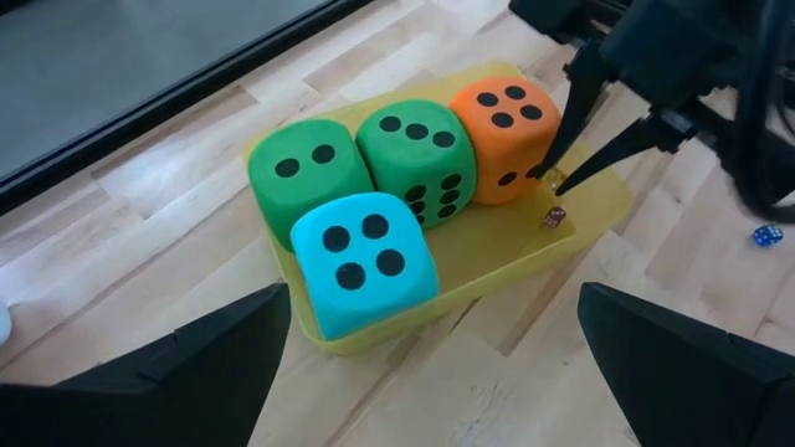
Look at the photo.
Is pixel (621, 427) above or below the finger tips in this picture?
Below
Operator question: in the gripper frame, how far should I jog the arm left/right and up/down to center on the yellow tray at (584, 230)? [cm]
Right 15.0 cm / down 6.8 cm
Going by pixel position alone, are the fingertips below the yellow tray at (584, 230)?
Yes
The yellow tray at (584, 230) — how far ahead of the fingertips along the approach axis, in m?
Around 0.234 m
